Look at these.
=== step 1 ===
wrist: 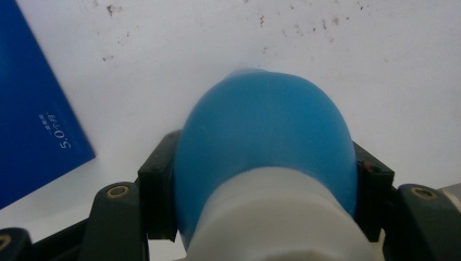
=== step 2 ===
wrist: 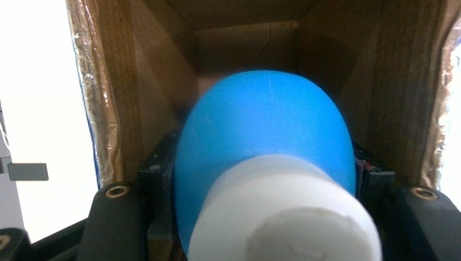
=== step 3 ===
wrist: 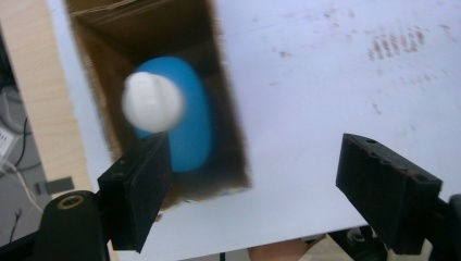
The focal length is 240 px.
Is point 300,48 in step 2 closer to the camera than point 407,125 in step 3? yes
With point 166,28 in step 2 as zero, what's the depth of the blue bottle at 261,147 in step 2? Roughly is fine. -65mm
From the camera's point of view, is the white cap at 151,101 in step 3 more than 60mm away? yes
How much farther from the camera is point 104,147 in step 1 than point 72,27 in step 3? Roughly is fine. 78mm
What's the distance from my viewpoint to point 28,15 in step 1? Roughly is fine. 208mm
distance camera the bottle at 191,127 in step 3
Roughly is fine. 154mm
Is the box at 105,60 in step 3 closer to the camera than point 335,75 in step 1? yes
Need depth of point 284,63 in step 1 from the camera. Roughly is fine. 215mm
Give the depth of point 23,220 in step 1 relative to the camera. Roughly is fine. 251mm
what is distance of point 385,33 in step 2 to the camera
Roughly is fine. 88mm
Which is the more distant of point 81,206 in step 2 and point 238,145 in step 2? point 81,206 in step 2
